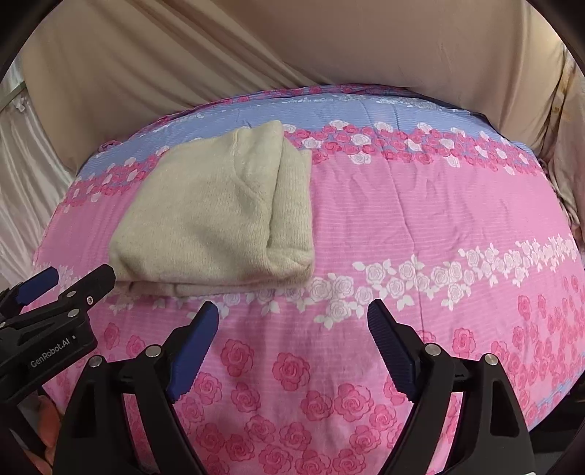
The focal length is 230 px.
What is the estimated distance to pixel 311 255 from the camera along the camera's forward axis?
18.5cm

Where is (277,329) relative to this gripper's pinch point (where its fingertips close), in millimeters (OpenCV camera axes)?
(-17, 48, 87)

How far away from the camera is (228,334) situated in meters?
0.22

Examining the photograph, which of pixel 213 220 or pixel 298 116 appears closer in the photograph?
pixel 213 220

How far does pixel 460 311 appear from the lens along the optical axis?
200 millimetres

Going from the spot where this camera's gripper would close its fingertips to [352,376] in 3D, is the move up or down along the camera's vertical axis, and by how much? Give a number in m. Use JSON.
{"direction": "down", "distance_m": 0.089}

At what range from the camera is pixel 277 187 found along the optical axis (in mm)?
223

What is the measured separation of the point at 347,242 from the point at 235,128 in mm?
342

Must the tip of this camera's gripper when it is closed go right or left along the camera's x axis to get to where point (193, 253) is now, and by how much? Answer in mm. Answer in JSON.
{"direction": "left", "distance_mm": 95}

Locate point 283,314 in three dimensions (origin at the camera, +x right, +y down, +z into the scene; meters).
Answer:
(-0.010, 0.070, 0.224)

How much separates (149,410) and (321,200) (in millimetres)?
283

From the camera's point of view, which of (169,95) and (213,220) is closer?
(213,220)

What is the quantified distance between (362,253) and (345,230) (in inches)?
1.45

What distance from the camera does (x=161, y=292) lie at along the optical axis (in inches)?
9.00

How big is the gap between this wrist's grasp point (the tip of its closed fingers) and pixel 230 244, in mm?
81

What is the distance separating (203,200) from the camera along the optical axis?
22.3 cm

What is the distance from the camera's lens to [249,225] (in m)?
0.18

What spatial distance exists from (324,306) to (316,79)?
0.55m

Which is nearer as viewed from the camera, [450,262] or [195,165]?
[450,262]

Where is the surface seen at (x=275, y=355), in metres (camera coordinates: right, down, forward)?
(-0.018, 0.108, 0.203)

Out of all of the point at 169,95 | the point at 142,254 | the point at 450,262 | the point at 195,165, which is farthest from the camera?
the point at 169,95

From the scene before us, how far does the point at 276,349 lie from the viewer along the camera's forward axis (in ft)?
0.68

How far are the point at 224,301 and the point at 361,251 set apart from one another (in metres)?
0.16

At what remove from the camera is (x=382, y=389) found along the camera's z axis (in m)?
0.18

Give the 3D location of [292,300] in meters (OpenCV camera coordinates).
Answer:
(-0.001, 0.058, 0.230)

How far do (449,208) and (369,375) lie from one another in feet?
0.84

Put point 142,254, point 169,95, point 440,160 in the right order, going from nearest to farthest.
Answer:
point 142,254
point 440,160
point 169,95
